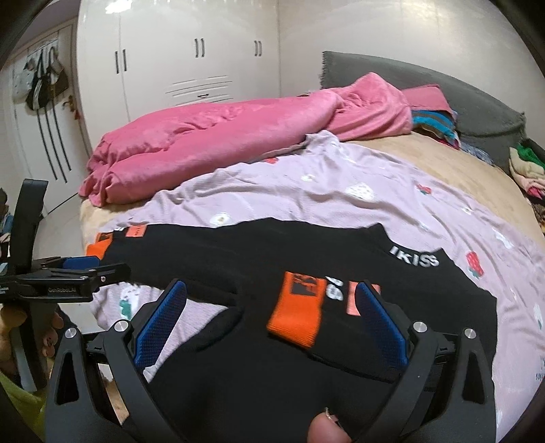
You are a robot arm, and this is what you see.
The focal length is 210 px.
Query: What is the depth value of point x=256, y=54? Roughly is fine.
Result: 1.88 m
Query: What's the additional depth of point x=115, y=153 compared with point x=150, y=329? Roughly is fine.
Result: 0.35 m
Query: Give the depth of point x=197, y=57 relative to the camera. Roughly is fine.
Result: 1.45 m
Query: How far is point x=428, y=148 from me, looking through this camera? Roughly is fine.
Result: 0.86 m
